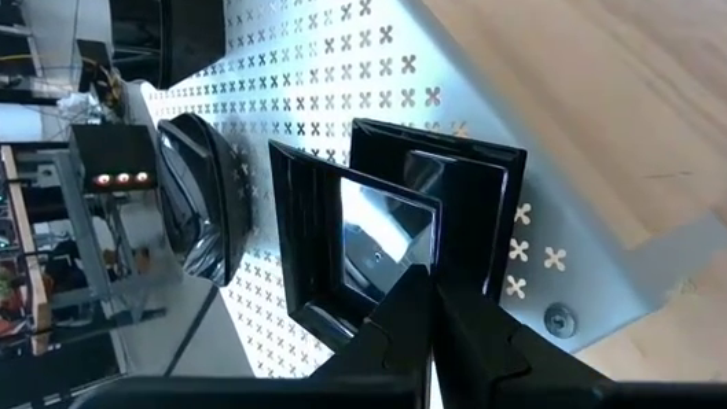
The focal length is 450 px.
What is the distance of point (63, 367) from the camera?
14.429ft

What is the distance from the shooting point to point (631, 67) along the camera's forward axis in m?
0.218

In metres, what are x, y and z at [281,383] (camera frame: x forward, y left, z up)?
(0.036, 0.007, -0.014)

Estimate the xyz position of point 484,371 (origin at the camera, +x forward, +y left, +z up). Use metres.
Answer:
(0.063, -0.018, -0.024)

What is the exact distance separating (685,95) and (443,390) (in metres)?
0.199

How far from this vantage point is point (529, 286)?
0.125 m

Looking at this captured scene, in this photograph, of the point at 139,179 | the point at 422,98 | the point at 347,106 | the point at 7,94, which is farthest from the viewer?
the point at 7,94

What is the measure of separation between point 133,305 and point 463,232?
148.20 inches

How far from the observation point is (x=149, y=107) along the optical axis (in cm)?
35.8

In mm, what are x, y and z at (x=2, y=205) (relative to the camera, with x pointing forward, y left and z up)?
(3171, 2440, -7)

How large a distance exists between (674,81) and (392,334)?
0.702 ft

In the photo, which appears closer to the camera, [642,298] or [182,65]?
[642,298]

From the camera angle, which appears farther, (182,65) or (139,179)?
(139,179)

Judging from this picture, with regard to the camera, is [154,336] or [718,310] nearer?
[718,310]

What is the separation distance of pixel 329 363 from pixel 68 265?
3628 millimetres

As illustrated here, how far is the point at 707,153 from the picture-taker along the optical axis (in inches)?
7.74

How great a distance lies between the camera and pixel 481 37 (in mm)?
283

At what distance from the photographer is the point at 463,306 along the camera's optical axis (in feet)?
0.265

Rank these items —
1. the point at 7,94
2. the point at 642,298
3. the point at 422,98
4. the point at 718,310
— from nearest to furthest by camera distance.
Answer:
the point at 642,298
the point at 422,98
the point at 718,310
the point at 7,94

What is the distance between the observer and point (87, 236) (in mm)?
3149

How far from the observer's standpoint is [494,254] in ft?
0.405

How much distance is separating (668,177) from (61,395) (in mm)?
5360

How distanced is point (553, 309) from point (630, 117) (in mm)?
152
